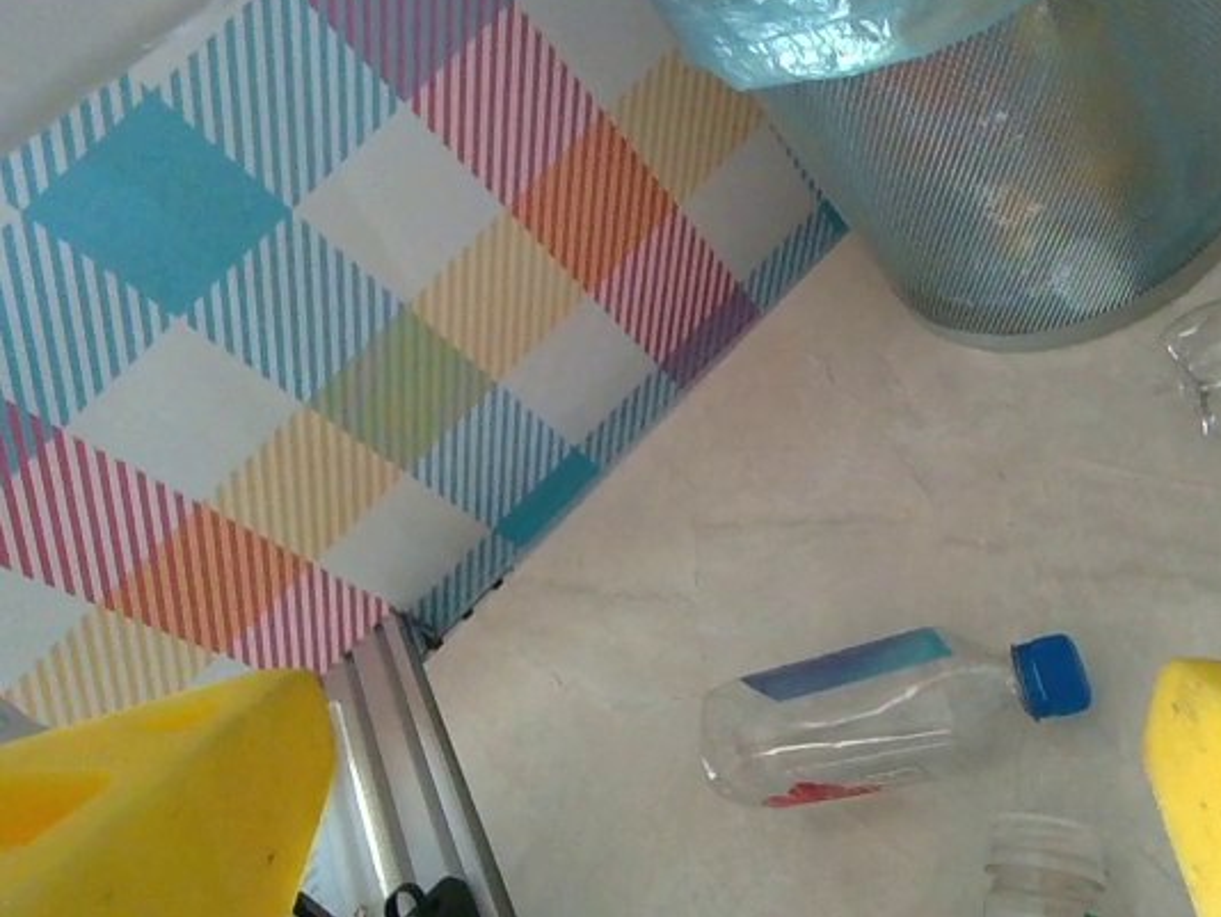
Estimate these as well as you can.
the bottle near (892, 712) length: 17.0 centimetres
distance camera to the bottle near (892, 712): 37.5 centimetres
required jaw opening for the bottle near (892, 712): 5.9 centimetres
